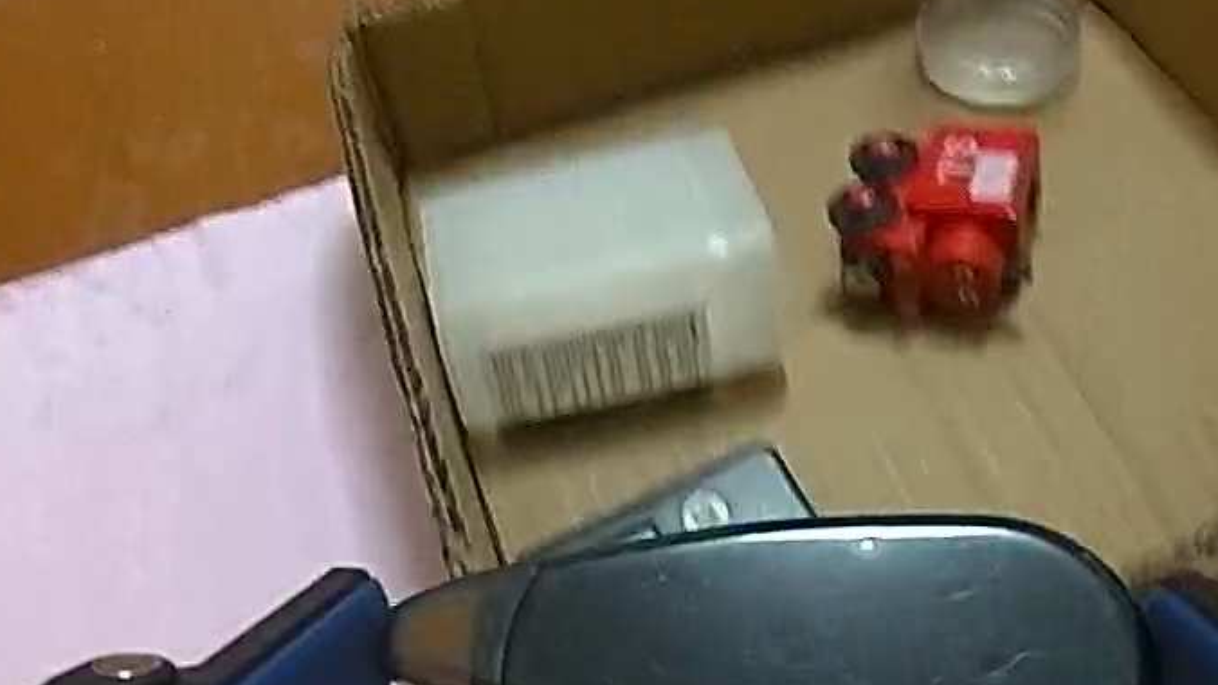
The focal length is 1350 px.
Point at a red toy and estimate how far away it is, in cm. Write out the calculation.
Location: (930, 220)
Endpoints: (831, 222), (1035, 222)
Size in pixels = 1035 - 831 = 204 px
Real size ≈ 5.1 cm
Distance from the camera = focal length · real size / size in pixels = 1350 · 5.1 / 204 = 33.7 cm
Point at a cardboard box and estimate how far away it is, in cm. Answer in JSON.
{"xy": [1191, 392], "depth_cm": 33.1}
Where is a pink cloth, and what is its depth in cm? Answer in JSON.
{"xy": [119, 447], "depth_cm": 34.9}
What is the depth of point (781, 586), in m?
0.139
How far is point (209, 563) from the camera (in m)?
0.325
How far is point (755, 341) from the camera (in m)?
0.323
